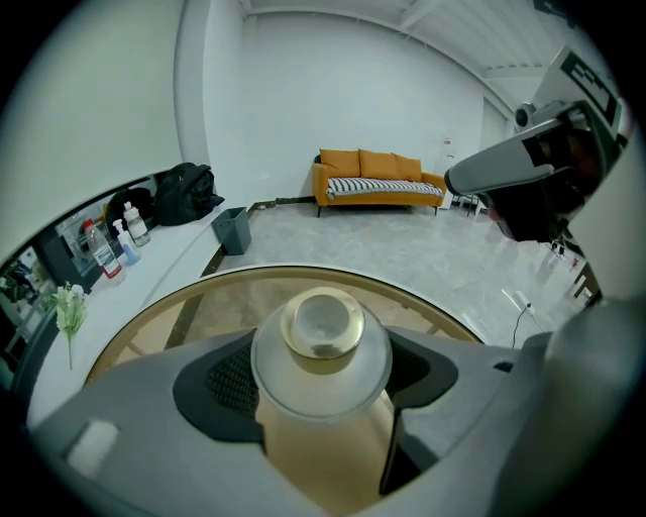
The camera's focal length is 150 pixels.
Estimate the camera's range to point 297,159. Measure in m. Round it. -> 1.8
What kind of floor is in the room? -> Shiny grey tiled floor
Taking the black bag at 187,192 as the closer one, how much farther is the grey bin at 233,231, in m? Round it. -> 0.4
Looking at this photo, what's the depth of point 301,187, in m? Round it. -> 2.0
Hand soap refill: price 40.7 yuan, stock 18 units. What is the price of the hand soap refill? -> 40.7 yuan
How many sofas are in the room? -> There is one sofa.
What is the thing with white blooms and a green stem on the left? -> A flower, likely artificial
